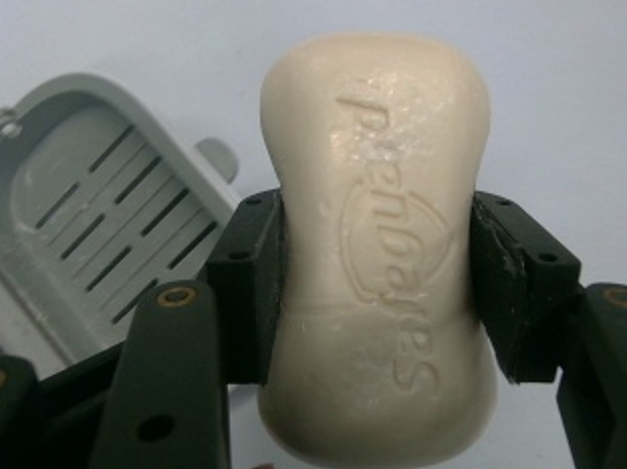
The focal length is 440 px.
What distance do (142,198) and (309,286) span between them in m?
0.11

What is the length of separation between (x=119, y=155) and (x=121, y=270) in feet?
0.14

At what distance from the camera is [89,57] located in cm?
21.2

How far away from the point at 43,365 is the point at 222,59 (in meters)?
0.15

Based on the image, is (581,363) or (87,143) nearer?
(581,363)

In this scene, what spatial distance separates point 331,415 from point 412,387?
1.5 cm

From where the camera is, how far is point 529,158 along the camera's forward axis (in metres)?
0.20

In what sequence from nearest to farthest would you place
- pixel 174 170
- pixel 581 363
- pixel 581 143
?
pixel 581 363, pixel 174 170, pixel 581 143

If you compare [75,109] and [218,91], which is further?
[218,91]

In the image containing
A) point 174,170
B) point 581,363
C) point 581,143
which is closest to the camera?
point 581,363

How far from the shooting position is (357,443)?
7.3cm

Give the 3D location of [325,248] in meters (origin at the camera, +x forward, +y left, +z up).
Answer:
(0.078, -0.002, -0.002)

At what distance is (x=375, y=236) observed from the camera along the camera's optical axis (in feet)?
0.25

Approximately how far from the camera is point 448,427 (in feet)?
0.24

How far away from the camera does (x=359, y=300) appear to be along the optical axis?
0.08m

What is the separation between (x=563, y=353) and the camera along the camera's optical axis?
0.07 m

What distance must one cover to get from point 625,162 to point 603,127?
0.02 meters

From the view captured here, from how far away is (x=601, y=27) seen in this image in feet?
0.69

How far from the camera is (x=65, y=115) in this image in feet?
0.55

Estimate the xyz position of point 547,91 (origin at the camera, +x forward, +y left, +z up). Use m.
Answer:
(0.208, -0.116, 0.071)

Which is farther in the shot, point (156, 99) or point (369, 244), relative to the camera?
point (156, 99)

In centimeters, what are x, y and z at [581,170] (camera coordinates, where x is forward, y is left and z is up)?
(20.2, -13.0, 3.1)

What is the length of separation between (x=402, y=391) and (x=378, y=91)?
0.05 meters
